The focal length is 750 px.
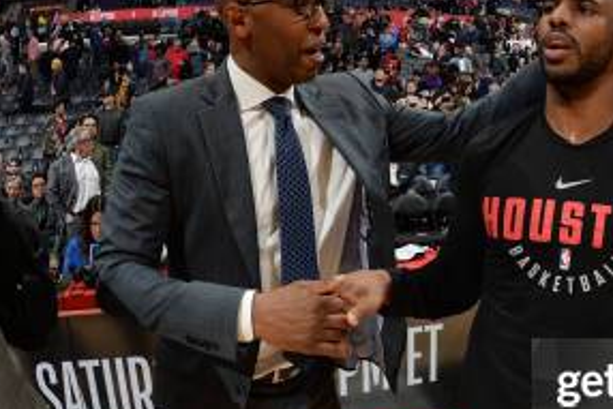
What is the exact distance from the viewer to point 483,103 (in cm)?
180

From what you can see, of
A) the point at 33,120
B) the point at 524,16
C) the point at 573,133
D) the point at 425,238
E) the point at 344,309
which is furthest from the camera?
the point at 524,16

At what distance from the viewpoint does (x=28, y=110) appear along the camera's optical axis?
1464cm

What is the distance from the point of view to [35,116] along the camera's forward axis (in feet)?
47.4

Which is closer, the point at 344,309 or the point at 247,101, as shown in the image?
the point at 344,309

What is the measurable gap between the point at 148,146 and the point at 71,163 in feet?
16.5

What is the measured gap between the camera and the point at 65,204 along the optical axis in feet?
21.1

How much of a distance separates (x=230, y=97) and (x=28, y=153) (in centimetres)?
1199

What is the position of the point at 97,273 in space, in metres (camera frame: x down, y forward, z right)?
(0.14, 1.58, -0.42)

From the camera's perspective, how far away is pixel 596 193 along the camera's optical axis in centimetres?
143

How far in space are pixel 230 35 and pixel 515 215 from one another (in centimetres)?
71

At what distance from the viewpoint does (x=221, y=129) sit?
64.2 inches

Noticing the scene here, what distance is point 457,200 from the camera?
1.66 meters

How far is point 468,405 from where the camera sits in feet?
5.48

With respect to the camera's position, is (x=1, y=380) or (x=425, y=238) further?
(x=425, y=238)

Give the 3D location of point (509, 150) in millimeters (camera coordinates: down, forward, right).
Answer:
(-114, 1547, 430)

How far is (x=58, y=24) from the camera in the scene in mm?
18914

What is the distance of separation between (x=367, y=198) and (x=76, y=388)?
6.77ft

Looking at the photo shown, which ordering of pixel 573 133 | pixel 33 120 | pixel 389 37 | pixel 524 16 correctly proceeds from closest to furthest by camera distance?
pixel 573 133 → pixel 33 120 → pixel 389 37 → pixel 524 16

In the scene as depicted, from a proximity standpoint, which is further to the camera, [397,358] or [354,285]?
[397,358]

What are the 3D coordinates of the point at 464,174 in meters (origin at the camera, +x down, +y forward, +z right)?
(-0.07, 1.61, 0.35)

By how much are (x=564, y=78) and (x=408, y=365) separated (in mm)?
2274

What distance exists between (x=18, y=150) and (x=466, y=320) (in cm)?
1079
